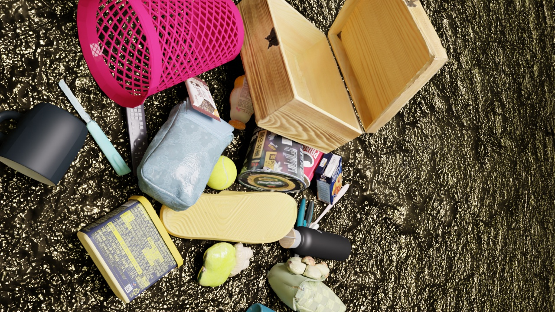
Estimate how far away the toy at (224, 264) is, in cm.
75.8
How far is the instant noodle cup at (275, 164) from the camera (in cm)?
80.8
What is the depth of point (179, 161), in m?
0.63
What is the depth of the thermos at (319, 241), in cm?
87.8
